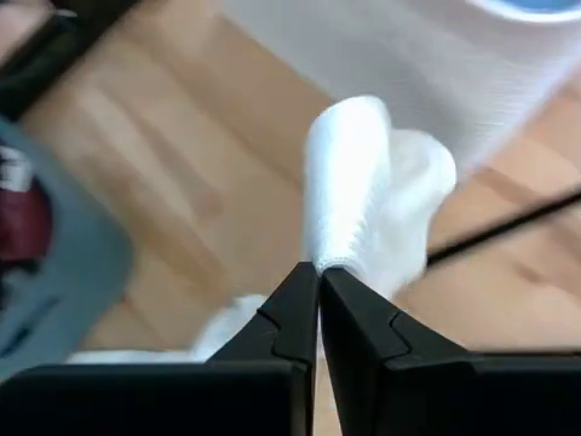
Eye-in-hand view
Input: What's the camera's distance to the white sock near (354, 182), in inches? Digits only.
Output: 5.3
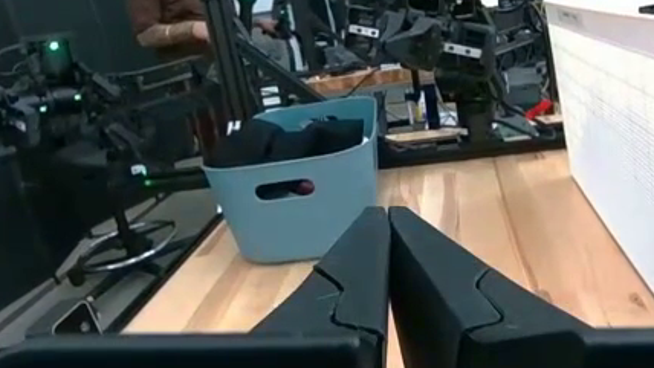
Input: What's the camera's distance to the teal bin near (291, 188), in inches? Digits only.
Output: 19.8
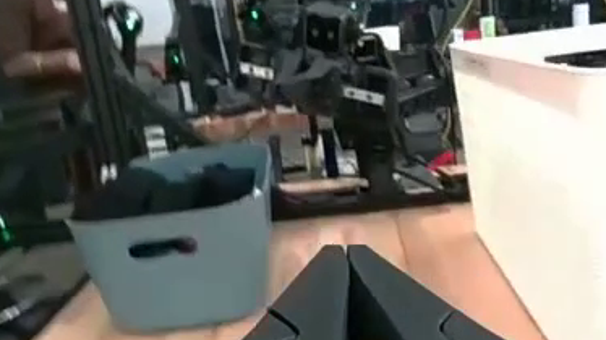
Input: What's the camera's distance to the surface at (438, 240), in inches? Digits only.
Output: 24.2
